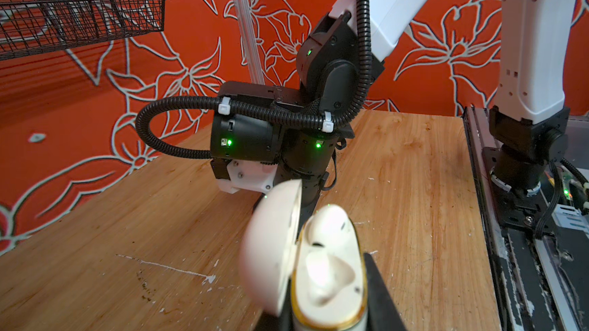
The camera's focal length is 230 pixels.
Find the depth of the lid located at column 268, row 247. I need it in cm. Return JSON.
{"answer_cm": 6.8}
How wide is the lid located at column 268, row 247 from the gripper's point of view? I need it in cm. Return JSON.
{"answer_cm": 1.7}
